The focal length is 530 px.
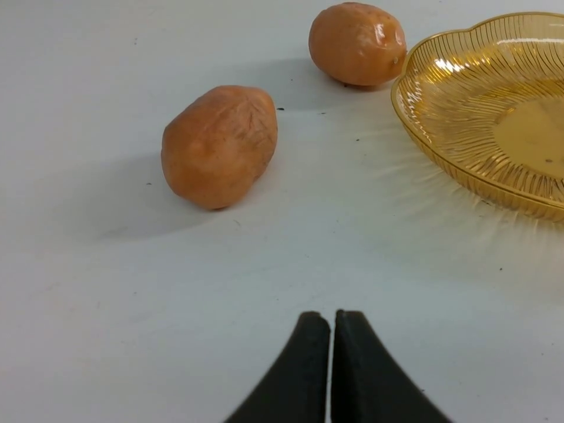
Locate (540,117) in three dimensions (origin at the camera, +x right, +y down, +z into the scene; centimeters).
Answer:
(18.9, -6.9, 37.9)

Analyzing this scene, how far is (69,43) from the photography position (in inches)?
21.82

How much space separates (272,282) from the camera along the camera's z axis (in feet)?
0.95

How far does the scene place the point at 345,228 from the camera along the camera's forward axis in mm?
318

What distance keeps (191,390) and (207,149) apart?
0.437ft

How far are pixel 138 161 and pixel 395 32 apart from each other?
0.21m

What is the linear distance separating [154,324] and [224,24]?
386 mm

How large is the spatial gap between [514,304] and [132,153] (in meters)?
0.28

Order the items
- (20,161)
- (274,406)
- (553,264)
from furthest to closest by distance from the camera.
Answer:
(20,161) → (553,264) → (274,406)

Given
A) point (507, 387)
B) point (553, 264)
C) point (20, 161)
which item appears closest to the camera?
point (507, 387)

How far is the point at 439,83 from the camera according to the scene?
0.39 metres

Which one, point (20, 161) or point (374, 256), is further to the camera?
point (20, 161)

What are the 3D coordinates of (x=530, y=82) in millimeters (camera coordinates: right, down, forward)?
(194, -101, 404)

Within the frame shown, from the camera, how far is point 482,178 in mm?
286

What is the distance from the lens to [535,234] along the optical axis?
0.30m

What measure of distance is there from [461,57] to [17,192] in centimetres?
33.6

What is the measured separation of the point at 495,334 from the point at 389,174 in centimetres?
13.6

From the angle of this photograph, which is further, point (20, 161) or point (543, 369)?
point (20, 161)

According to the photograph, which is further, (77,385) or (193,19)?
(193,19)

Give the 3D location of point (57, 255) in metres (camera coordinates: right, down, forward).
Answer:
(-0.131, 0.026, 0.322)

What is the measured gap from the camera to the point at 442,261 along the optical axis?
292mm

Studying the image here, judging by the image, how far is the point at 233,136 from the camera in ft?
1.04

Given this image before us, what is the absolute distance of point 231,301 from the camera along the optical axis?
0.28 m
